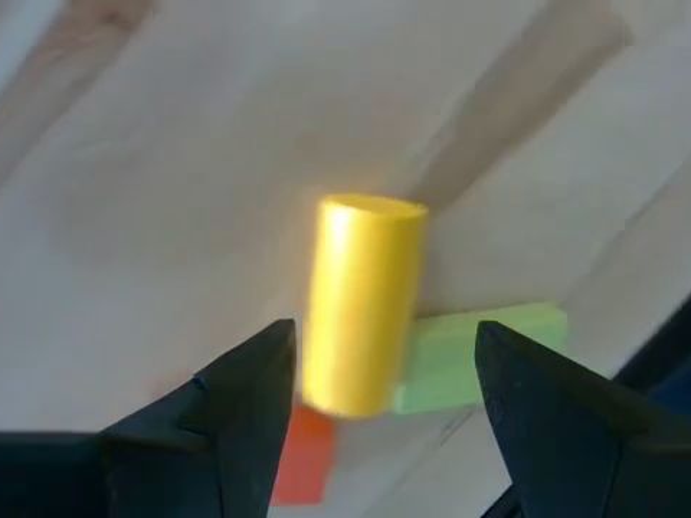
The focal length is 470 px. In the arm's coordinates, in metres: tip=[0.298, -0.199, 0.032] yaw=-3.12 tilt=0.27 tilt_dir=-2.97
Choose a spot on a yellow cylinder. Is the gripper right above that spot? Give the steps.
Yellow cylinder: at (362, 305)
Spot straight below the gripper: (369, 310)
Error right in the image ≈ -0.002 m
Error up in the image ≈ 0.001 m
Image right, in the arm's axes = (cos(yaw), sin(yaw)) = (cos(-3.12), sin(-3.12)) = (-1.000, -0.022)
Image up, in the arm's axes = (-sin(yaw), cos(yaw)) = (0.022, -1.000)
Move = error right × image right + error up × image up = -0.002 × (-1.000, -0.022) + 0.001 × (0.022, -1.000) = (0.002, -0.001) m
Goal = tip + move = (0.298, -0.199) + (0.002, -0.001) = (0.300, -0.200) m
Distance to move = √(0.002² + (-0.001)²) = 0.002 m
Lined up (within 0.02 m)? 0.002 < 0.02, so yes
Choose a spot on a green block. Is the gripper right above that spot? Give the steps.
Green block: at (445, 366)
Spot straight below the gripper: (369, 310)
Error right in the image ≈ 0.031 m
Error up in the image ≈ -0.031 m
Image right, in the arm's axes = (cos(yaw), sin(yaw)) = (cos(-3.12), sin(-3.12)) = (-1.000, -0.022)
Image up, in the arm's axes = (-sin(yaw), cos(yaw)) = (0.022, -1.000)
Move = error right × image right + error up × image up = 0.031 × (-1.000, -0.022) + (-0.031) × (0.022, -1.000) = (-0.032, 0.030) m
Goal = tip + move = (0.298, -0.199) + (-0.032, 0.030) = (0.266, -0.169) m
Distance to move = √((-0.032)² + 0.030²) = 0.044 m
Lined up (within 0.02 m)? 0.044 ≥ 0.02, so no
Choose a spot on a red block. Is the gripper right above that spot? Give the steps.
Red block: at (305, 453)
Spot straight below the gripper: (369, 310)
Error right in the image ≈ -0.017 m
Error up in the image ≈ -0.058 m
Image right, in the arm's axes = (cos(yaw), sin(yaw)) = (cos(-3.12), sin(-3.12)) = (-1.000, -0.022)
Image up, in the arm's axes = (-sin(yaw), cos(yaw)) = (0.022, -1.000)
Move = error right × image right + error up × image up = -0.017 × (-1.000, -0.022) + (-0.058) × (0.022, -1.000) = (0.016, 0.058) m
Goal = tip + move = (0.298, -0.199) + (0.016, 0.058) = (0.314, -0.141) m
Distance to move = √(0.016² + 0.058²) = 0.060 m
Lined up (within 0.02 m)? 0.060 ≥ 0.02, so no
